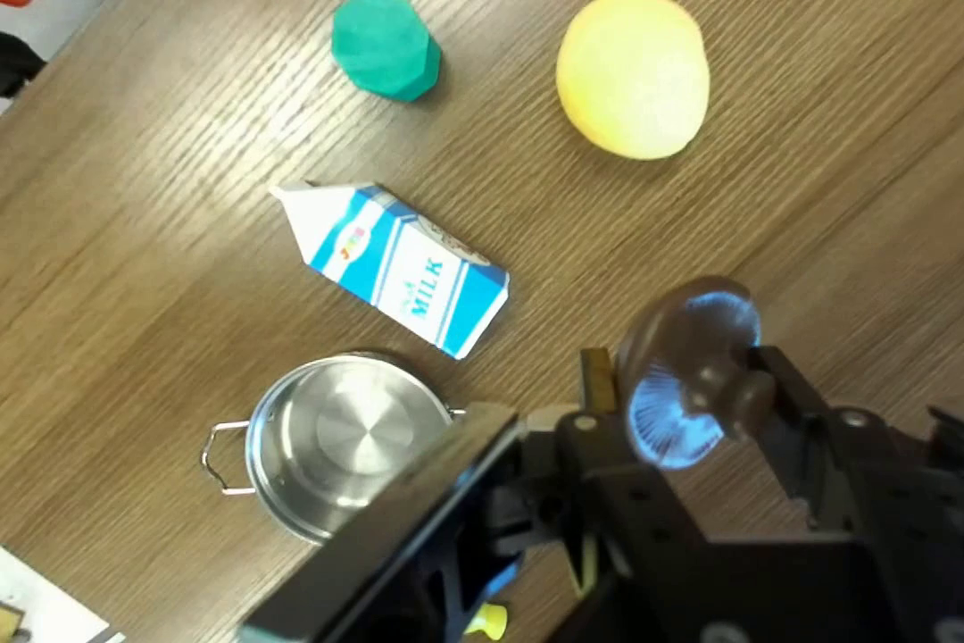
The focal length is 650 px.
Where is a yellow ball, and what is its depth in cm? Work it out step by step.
Pixel: (632, 72)
Edge pixels: (556, 79), (709, 79)
Size in pixels = 709 - 556 = 153 px
Real size ~ 6.0 cm
Depth = focal length * real size / size in pixels = 650 * 6.0 / 153 = 25.5 cm
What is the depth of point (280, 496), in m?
0.32
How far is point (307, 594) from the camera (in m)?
0.08
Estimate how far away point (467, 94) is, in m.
0.30
